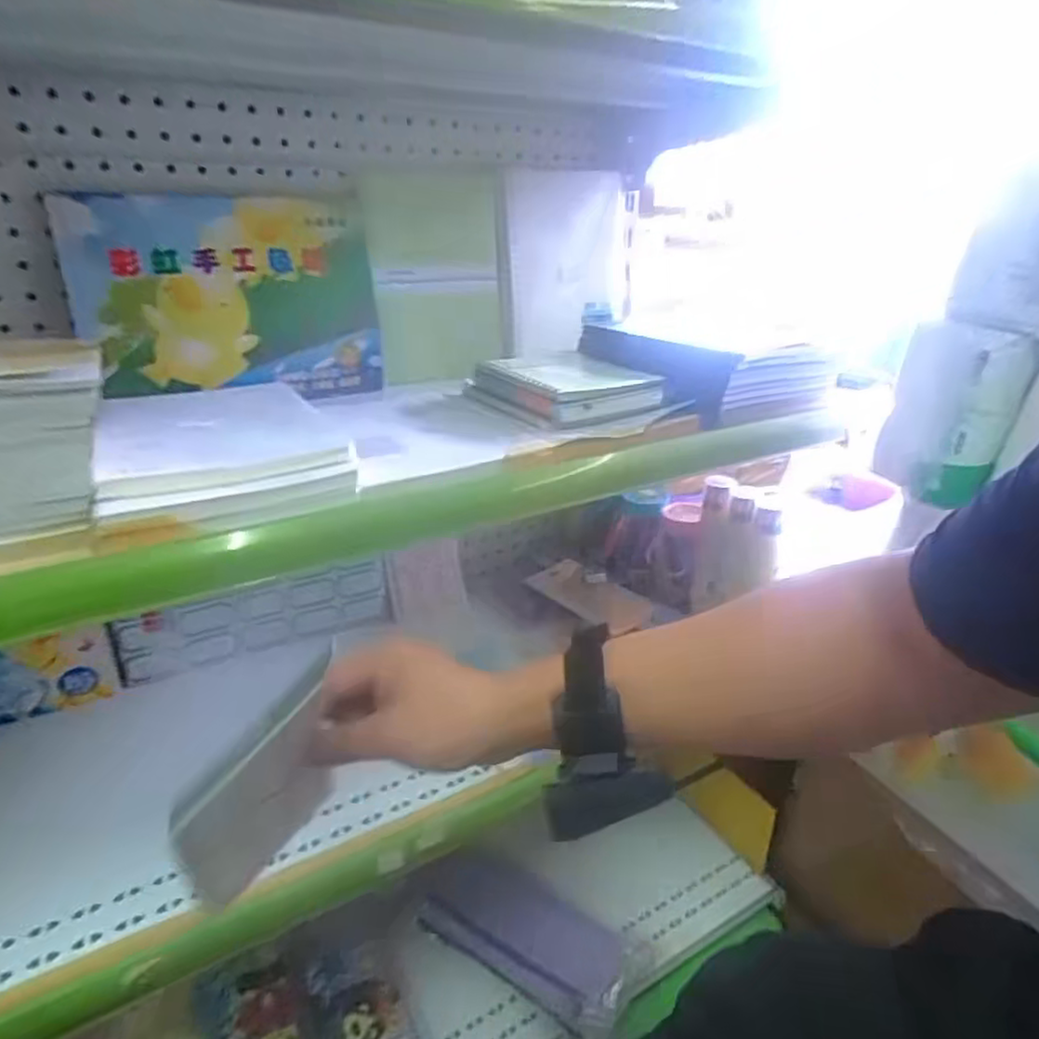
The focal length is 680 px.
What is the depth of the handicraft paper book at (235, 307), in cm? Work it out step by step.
Opposite edges: (65, 295), (374, 295)
Real size ≈ 28.5 cm
Size in pixels = 374 - 65 = 309 px
Distance = focal length * real size / size in pixels = 680 * 28.5 / 309 = 62.7 cm
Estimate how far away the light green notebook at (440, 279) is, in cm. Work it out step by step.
Opposite edges: (424, 172), (437, 382)
Real size ≈ 22.8 cm
Size in pixels = sqrt((437 - 424)^2 + (382 - 172)^2) = 210 px
Distance = focal length * real size / size in pixels = 680 * 22.8 / 210 = 73.8 cm
